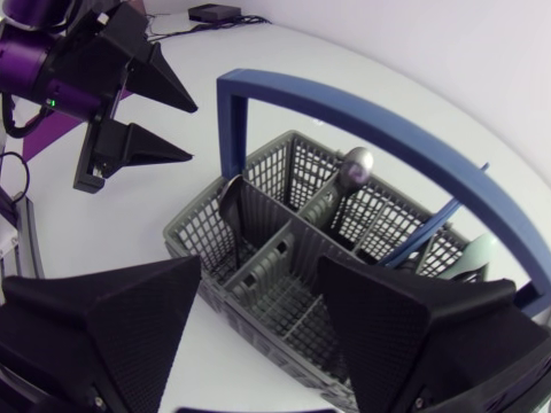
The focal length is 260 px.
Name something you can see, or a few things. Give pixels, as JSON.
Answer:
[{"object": "basket", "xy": [285, 275]}]

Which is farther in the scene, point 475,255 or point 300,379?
point 300,379

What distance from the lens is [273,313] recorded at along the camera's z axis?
25.4cm

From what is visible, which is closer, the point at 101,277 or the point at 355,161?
the point at 101,277

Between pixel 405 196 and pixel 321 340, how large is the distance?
15.7 cm

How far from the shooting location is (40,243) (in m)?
0.277

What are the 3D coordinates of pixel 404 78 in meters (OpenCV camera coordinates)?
(0.348, -0.333, 0.572)

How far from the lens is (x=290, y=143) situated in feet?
0.788

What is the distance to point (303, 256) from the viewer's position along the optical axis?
22.8 cm

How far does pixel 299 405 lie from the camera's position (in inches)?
7.82

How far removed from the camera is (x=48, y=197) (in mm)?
327

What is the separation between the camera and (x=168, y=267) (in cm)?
8.1

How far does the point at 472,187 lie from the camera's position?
0.239ft

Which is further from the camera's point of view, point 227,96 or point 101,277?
point 227,96

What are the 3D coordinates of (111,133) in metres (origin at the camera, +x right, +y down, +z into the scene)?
(-0.113, -0.050, 0.151)

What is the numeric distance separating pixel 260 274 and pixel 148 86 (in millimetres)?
204

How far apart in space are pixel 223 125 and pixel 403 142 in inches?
4.31

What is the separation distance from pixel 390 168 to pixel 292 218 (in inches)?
9.99
